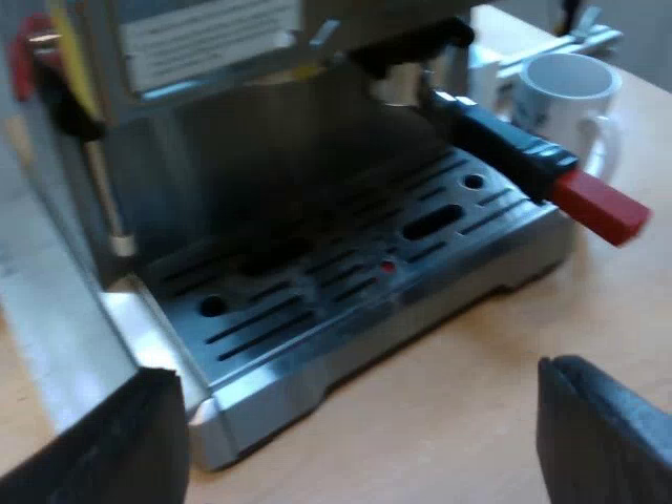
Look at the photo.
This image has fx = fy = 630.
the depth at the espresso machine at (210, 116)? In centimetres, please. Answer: Around 39 centimetres.
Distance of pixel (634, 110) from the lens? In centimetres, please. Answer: I'd estimate 68 centimetres.
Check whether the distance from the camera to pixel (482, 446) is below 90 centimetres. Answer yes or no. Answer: yes
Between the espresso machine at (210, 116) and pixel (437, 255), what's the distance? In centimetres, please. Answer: The distance is about 17 centimetres.
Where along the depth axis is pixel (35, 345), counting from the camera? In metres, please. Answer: I'd say 0.38 metres.
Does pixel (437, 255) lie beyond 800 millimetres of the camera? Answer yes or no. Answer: no
